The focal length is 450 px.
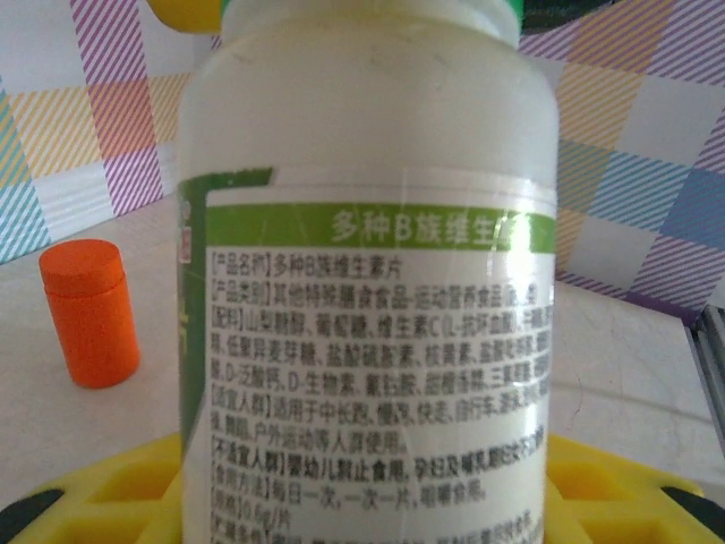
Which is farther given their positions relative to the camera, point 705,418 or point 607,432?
point 705,418

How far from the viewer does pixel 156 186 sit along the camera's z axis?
2.118ft

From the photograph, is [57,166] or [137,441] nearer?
[137,441]

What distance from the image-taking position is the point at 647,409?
40.2 cm

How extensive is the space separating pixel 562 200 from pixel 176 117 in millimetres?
557

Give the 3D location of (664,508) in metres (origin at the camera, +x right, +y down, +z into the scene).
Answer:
(0.040, 0.031, 0.057)

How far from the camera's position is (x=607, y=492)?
0.064m

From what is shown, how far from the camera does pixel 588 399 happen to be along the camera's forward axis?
15.93 inches

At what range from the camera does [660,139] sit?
52.4cm

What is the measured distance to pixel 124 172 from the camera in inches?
23.13

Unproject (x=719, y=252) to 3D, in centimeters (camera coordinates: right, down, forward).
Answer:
(45.2, -2.6, 54.6)

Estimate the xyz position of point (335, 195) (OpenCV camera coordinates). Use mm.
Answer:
(-2, -8, 45)

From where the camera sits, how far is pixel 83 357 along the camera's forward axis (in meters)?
0.334

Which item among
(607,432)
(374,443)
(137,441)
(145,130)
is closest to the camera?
(374,443)

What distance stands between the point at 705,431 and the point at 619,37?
1.385 feet

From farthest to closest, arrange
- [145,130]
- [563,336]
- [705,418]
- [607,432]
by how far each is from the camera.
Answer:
[145,130] → [563,336] → [705,418] → [607,432]

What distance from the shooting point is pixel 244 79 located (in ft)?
0.160

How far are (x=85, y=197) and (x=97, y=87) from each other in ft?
0.432

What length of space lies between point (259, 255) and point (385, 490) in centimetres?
2.7

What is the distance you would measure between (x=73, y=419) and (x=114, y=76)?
1.365 ft

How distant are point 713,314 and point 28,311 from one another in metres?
0.776

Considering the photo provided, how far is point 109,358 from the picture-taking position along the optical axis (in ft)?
1.129

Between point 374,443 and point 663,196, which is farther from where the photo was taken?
point 663,196
